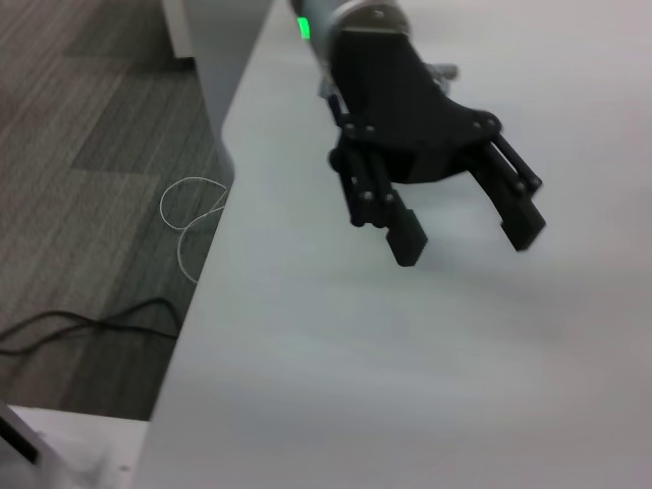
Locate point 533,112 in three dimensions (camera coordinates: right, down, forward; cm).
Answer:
(15.9, -10.6, 49.2)

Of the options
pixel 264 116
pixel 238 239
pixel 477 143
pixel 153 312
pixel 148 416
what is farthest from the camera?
pixel 153 312

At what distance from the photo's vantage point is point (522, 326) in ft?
1.194

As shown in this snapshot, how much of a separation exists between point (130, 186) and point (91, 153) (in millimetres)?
183

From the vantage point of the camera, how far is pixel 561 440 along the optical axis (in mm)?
319

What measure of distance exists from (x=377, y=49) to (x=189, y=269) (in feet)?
3.551

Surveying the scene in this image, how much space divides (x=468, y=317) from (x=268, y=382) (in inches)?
4.88

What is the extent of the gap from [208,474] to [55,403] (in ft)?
3.224

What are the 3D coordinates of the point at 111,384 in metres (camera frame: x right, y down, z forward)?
(-0.422, 0.264, 1.187)

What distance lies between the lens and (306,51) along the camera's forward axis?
55.5 centimetres

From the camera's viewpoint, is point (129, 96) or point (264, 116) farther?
point (129, 96)

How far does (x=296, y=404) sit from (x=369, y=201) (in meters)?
0.122

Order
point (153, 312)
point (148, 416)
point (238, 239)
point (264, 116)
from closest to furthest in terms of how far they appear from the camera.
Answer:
point (238, 239)
point (264, 116)
point (148, 416)
point (153, 312)

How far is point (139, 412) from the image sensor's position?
3.762 ft

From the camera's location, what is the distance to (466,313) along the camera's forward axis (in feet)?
1.219

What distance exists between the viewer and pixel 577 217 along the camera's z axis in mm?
418

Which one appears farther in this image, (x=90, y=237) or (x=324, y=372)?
(x=90, y=237)

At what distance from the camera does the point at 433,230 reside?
1.361ft

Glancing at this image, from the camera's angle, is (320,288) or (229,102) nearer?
(320,288)

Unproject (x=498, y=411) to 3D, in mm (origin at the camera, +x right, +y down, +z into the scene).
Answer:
(88, 88, 331)

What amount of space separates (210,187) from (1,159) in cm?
57.7

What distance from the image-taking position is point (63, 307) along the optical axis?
1311 mm

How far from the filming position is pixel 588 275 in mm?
386
